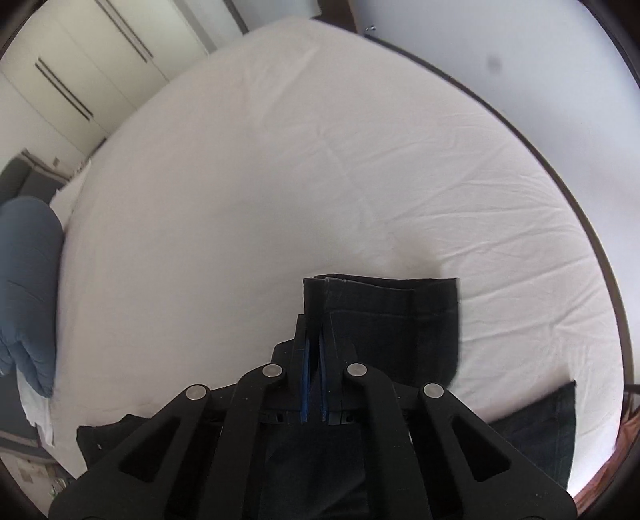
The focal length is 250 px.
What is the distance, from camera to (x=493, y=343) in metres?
0.17

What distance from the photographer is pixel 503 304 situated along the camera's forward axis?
0.17 meters

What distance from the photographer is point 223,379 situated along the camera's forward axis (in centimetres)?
23.1

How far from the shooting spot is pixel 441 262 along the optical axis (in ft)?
0.68

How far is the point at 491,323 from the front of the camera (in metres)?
0.17

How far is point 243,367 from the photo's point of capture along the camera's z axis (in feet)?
0.75

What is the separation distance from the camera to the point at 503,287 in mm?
178
